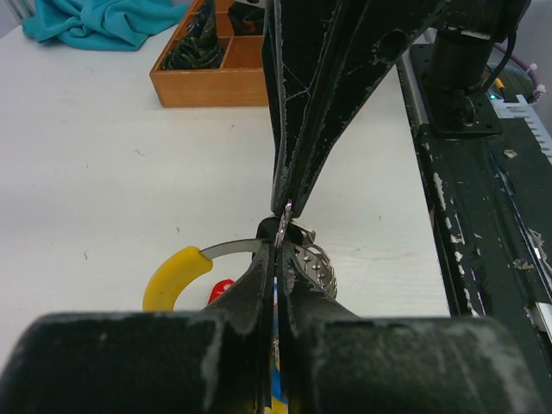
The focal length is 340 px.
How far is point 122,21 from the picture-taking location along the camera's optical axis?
52.6 cm

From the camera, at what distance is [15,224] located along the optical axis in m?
0.328

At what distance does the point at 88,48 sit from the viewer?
56.3 cm

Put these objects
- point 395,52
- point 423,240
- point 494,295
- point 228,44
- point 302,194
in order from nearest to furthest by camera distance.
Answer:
point 395,52 < point 302,194 < point 494,295 < point 423,240 < point 228,44

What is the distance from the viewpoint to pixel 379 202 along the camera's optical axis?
31.6cm

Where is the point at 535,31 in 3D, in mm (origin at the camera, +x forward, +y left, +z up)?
(479, -365, 251)

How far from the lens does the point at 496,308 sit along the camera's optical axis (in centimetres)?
24.3

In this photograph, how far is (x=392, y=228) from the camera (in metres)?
0.296

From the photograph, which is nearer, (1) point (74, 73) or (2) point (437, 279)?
(2) point (437, 279)

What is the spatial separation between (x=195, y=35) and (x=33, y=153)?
24.1 cm

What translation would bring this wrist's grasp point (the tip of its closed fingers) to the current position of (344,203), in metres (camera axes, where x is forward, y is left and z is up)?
(0.168, -0.062, 0.021)

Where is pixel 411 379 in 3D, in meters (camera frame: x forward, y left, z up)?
(0.029, -0.012, -0.015)

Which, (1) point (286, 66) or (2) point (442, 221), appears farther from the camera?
(2) point (442, 221)

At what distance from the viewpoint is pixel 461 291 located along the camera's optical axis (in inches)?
9.98

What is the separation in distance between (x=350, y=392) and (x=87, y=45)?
0.688m

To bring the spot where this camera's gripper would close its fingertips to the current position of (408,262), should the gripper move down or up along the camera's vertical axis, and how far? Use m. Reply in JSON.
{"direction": "down", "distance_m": 0.027}

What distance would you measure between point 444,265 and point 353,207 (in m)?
0.091

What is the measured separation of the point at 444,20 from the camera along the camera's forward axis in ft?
1.106

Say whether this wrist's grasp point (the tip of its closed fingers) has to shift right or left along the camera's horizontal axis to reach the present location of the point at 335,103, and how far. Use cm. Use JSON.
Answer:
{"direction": "right", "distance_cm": 2.0}

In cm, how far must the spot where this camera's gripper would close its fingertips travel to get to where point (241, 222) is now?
16.5

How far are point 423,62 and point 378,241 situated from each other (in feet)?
0.941

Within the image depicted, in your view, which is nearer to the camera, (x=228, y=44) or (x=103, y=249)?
(x=103, y=249)

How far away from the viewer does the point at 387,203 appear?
31.3cm

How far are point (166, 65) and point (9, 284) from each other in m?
0.291

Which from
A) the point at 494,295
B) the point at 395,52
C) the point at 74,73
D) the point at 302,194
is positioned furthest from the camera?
the point at 74,73

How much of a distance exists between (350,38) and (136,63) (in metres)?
0.524

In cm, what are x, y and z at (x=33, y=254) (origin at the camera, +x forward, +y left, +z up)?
(30.5, 22.7, -4.4)
